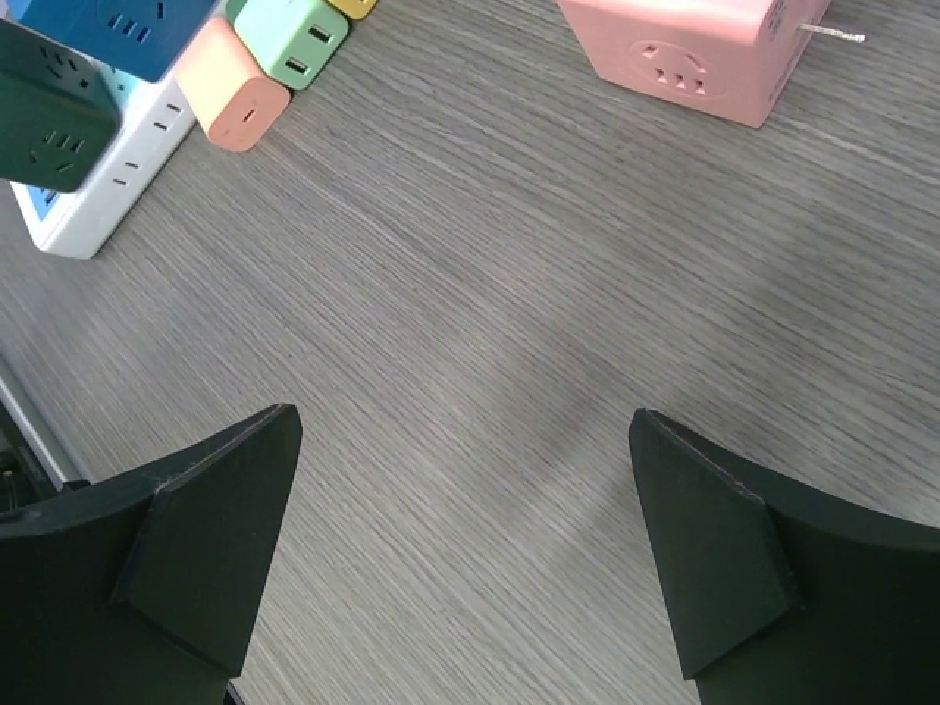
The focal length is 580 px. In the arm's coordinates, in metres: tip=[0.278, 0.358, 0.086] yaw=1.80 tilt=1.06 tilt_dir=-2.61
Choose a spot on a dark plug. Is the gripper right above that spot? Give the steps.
Dark plug: pixel (52, 135)
Going straight down, the gripper lands at: (552, 419)
Offset right in the picture ≈ -0.231 m
Offset up in the picture ≈ 0.134 m
Picture right, in the arm's axes = (cos(yaw), sin(yaw)) = (cos(1.80), sin(1.80)) = (-0.227, 0.974)
Picture up, in the arm's axes = (-sin(yaw), cos(yaw)) = (-0.974, -0.227)
Move = offset right × picture right + offset up × picture up = -0.231 × (-0.227, 0.974) + 0.134 × (-0.974, -0.227) = (-0.078, -0.255) m
New position = tip + move = (0.278, 0.358) + (-0.078, -0.255) = (0.200, 0.103) m
Length of the move = √((-0.078)² + (-0.255)²) = 0.267 m
Lined up (within 0.02 m)? 0.267 ≥ 0.02, so no
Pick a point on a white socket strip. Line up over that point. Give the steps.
White socket strip: pixel (105, 184)
Going straight down, the gripper lands at: (552, 419)
Offset right in the picture ≈ -0.246 m
Offset up in the picture ≈ 0.125 m
Picture right, in the arm's axes = (cos(yaw), sin(yaw)) = (cos(1.80), sin(1.80)) = (-0.227, 0.974)
Picture up, in the arm's axes = (-sin(yaw), cos(yaw)) = (-0.974, -0.227)
Move = offset right × picture right + offset up × picture up = -0.246 × (-0.227, 0.974) + 0.125 × (-0.974, -0.227) = (-0.066, -0.268) m
New position = tip + move = (0.278, 0.358) + (-0.066, -0.268) = (0.212, 0.090) m
Length of the move = √((-0.066)² + (-0.268)²) = 0.276 m
Lined up to begin with (within 0.02 m)? 0.276 ≥ 0.02, so no
